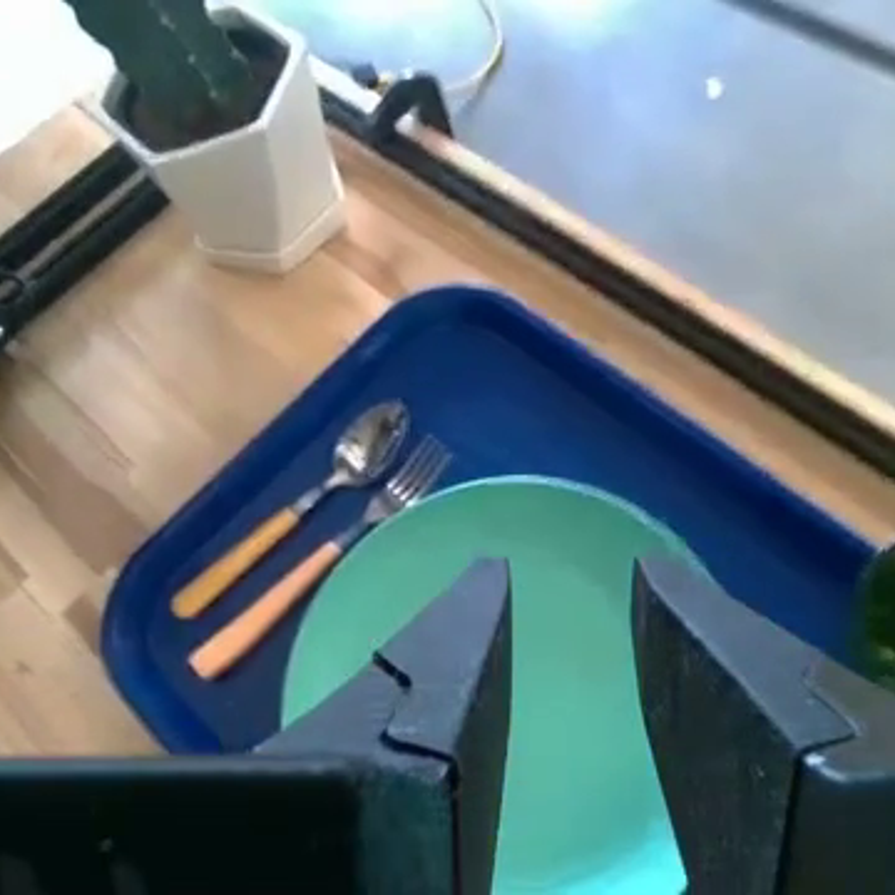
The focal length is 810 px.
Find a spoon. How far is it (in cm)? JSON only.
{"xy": [374, 436], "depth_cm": 54.2}
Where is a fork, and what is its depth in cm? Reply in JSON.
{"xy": [224, 647], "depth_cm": 49.1}
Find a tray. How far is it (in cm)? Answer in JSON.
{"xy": [533, 411], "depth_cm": 54.5}
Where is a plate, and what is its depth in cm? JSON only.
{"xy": [582, 821], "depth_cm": 43.1}
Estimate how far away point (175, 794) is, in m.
0.034
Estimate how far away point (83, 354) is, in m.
0.620
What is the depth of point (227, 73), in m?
0.513
